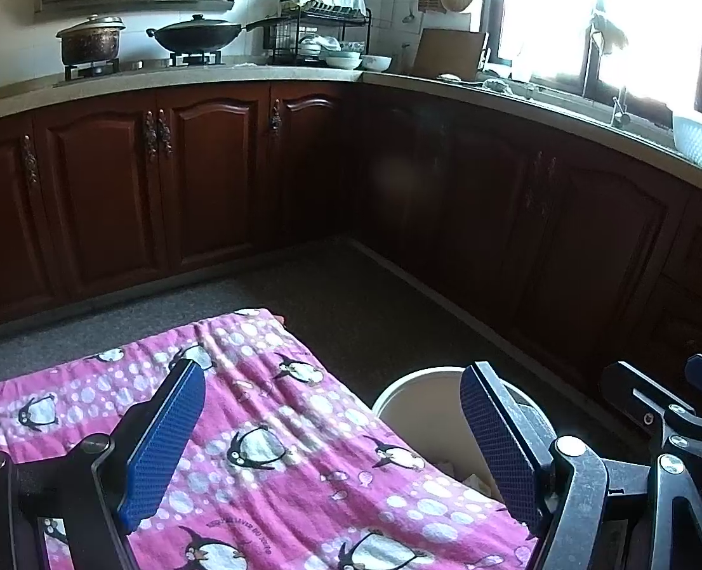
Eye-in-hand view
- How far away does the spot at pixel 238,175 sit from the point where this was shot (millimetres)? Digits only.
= 1313
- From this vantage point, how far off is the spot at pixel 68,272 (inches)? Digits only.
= 41.6
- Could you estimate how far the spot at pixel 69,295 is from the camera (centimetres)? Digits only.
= 109.2
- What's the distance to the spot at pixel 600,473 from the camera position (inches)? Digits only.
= 2.7
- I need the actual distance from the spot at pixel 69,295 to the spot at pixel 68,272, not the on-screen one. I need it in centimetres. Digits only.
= 8.7
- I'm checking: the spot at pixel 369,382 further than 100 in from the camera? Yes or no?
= no
